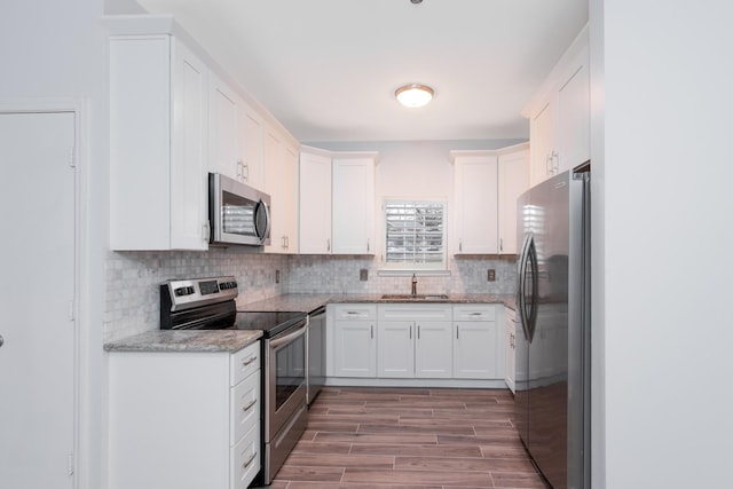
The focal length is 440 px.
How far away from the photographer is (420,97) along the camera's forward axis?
135 inches

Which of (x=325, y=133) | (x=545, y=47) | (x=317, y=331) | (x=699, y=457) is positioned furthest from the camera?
(x=325, y=133)

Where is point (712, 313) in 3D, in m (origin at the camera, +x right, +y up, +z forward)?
(1.48, -0.29, 1.86)

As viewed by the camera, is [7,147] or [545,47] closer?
[7,147]

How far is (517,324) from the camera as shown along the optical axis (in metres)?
3.06

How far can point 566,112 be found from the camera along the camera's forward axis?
257 centimetres

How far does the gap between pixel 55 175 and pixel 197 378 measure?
3.78 ft

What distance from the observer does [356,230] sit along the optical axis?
15.2 ft

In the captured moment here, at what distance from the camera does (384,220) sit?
5000 millimetres

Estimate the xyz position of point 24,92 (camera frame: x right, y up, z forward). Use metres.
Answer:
(-1.60, 0.71, 2.05)

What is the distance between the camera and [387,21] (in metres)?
2.49

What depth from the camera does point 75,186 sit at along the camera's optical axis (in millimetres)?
2037

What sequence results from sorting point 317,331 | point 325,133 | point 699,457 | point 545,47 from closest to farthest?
point 699,457
point 545,47
point 317,331
point 325,133

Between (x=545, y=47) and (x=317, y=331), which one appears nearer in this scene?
(x=545, y=47)

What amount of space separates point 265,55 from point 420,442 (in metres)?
2.85

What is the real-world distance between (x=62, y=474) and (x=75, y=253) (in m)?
1.02

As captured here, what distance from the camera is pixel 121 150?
6.86ft

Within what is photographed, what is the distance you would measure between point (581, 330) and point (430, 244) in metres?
2.93

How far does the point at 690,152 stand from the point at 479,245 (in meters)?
2.70

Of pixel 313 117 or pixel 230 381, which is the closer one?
pixel 230 381

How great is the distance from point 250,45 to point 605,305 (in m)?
2.51

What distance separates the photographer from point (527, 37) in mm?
2637

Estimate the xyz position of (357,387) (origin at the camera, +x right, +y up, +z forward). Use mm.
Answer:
(-86, -1426, 4352)
